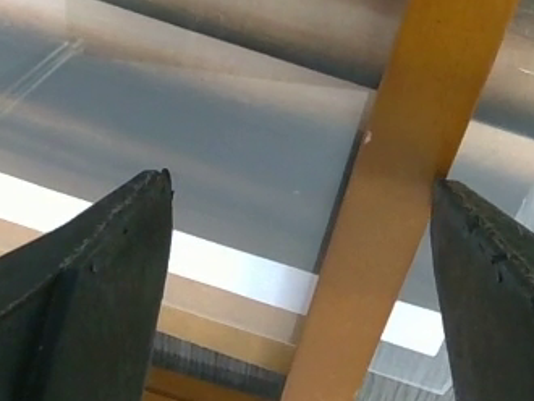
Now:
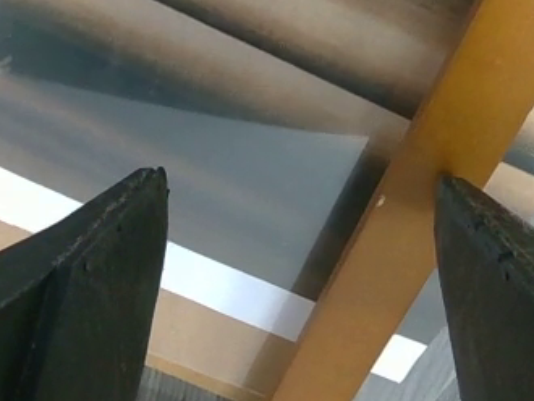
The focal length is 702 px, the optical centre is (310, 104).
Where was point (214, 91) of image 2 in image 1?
[203, 87]
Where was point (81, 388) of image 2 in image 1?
on the gripper
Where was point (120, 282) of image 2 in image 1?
on the gripper
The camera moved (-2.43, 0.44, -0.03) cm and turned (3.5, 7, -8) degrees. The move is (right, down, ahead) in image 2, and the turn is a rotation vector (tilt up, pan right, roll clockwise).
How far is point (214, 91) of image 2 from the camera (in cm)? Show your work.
Same point in image 1: (203, 87)
Lens distortion: small
With the camera's turn undone = (203, 87) rotated by (-3.5, -7, 8) degrees = (114, 109)
Disparity in x = 114 - 214 = -100 px
Pixels from centre = 114 - 310 = -196 px
Depth = (focal length * move right - pixels from centre * move ahead) / disparity = (702 * (-2.43) - (-196) * (-0.03)) / (-100) = (-1705.86 - 5.88) / (-100) = -1711.74 / (-100) = 17.1 cm
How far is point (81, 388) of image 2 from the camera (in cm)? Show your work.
Same point in image 1: it moves with the camera, so can't triangulate
Depth by eye ≈ 9.4 cm
